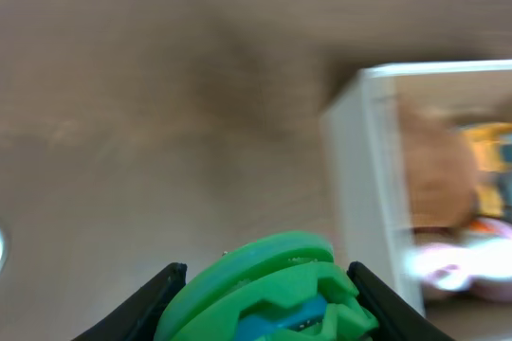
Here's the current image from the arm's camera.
In reality, the brown plush @ (441, 170) is five centimetres wide.
The real-world length of the brown plush @ (441, 170) comes to approximately eight centimetres.
The image puts the brown plush @ (441, 170) at a depth of twenty-two centimetres.
